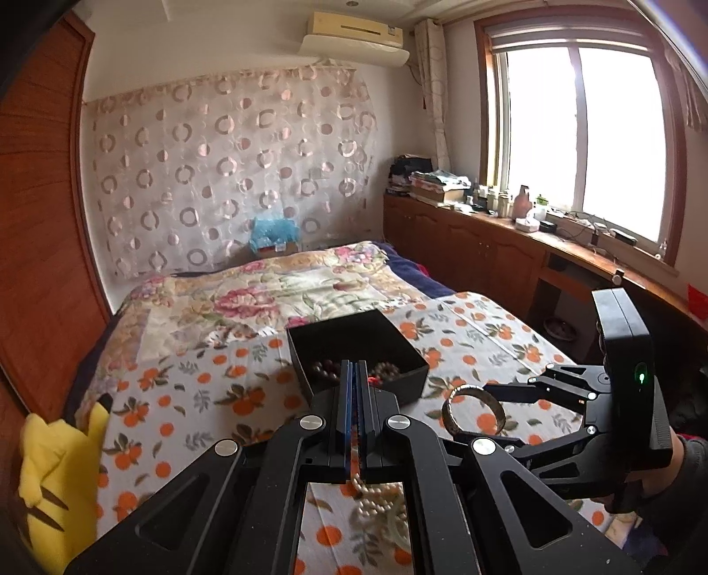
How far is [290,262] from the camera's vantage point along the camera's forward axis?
1.393m

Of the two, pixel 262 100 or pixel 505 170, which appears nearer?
pixel 262 100

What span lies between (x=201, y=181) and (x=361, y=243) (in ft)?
4.072

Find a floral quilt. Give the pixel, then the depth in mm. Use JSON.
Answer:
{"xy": [266, 288], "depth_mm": 1184}

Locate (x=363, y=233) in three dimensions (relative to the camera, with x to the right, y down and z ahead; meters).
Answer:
(0.081, -0.581, 2.312)

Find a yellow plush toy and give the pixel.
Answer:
(58, 465)

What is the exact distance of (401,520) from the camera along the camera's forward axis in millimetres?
177

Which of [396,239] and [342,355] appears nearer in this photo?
[342,355]

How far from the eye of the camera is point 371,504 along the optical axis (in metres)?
0.192

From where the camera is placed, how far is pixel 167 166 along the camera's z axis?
1413 millimetres

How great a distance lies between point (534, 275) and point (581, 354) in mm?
686

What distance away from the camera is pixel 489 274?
1.458m

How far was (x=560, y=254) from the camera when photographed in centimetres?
100.9

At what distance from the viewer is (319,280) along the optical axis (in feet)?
4.072

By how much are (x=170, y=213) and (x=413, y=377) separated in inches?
80.10

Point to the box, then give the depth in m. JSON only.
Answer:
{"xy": [412, 385], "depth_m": 0.278}

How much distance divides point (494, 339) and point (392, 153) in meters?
2.163

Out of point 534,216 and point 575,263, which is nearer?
point 575,263

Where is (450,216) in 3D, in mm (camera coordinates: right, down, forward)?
(631, -547, 1639)

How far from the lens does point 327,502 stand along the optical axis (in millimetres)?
195
